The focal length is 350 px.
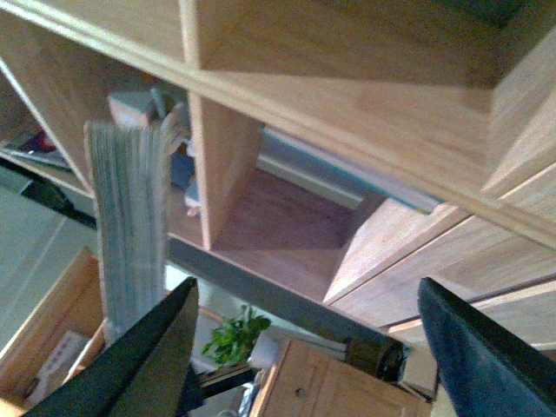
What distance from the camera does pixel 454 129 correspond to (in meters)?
0.380

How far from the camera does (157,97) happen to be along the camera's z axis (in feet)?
1.927

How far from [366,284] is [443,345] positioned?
596 millimetres

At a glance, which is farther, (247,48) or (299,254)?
(299,254)

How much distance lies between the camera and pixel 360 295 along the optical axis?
733 mm

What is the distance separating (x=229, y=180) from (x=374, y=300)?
15.51 inches

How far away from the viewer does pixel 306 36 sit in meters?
0.408

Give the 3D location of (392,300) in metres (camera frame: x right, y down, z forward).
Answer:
(0.226, 0.173, 0.680)

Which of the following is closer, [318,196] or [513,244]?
[513,244]

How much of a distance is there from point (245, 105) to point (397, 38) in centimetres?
22.4

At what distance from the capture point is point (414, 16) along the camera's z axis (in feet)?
1.533

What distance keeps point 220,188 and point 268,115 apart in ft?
1.109

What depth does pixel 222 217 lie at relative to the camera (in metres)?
0.851

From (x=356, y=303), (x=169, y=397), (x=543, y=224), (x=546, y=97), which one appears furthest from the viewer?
(x=356, y=303)

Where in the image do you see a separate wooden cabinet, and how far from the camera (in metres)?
(321, 382), 1.502 metres

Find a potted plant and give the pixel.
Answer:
(230, 340)

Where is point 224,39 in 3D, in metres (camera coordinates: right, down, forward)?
(-0.059, -0.193, 0.382)

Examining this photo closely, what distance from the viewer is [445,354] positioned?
9.0 centimetres

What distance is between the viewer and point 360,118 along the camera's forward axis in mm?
365
